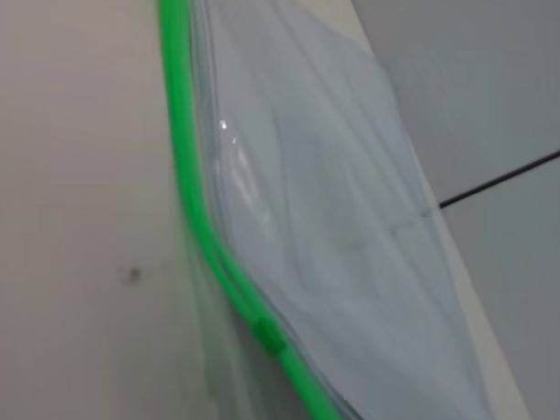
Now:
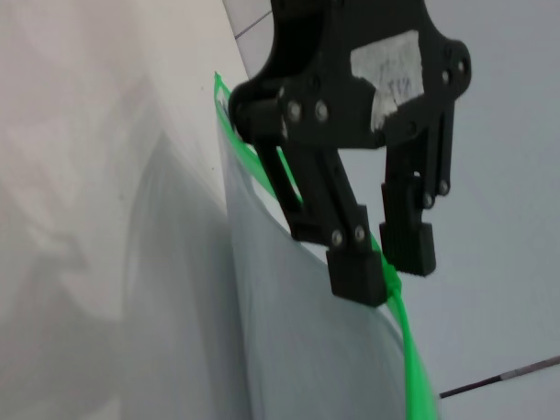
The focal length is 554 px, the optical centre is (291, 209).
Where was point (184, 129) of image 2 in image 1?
out of view
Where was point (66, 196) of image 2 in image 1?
out of view
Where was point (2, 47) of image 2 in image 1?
out of view
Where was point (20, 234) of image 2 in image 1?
out of view
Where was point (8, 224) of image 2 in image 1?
out of view
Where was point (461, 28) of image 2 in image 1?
out of view
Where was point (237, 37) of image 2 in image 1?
out of view
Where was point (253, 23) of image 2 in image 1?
out of view
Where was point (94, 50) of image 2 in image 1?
out of view
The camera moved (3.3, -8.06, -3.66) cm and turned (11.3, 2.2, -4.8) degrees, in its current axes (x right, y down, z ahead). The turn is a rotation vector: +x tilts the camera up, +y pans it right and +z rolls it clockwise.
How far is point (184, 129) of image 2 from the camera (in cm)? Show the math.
Same point in image 1: out of view, so can't triangulate
Depth ≈ 42.9 cm
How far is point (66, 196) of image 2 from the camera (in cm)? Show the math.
Same point in image 1: out of view, so can't triangulate
Depth ≈ 30.8 cm
